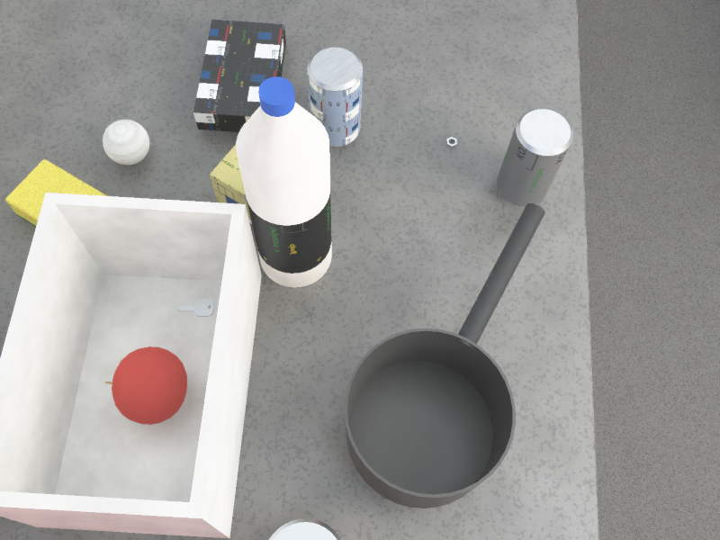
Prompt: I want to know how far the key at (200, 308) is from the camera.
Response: about 86.6 centimetres

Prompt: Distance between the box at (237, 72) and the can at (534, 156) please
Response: about 40.6 centimetres

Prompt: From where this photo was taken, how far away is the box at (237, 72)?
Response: about 97.5 centimetres

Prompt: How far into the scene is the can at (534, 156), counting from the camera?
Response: about 84.1 centimetres

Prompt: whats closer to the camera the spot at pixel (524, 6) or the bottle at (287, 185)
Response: the bottle at (287, 185)

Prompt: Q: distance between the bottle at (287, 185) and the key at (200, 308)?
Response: about 25.4 centimetres

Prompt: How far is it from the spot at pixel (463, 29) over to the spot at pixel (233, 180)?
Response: about 43.3 centimetres

